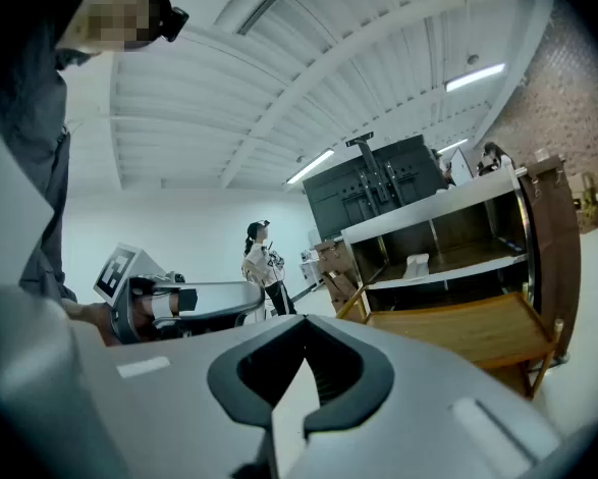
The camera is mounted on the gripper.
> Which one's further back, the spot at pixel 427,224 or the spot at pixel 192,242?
spot at pixel 192,242
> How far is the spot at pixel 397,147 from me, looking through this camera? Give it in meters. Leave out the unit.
1.07
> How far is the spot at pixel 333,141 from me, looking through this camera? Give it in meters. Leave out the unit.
2.86
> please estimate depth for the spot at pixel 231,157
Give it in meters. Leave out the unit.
2.43
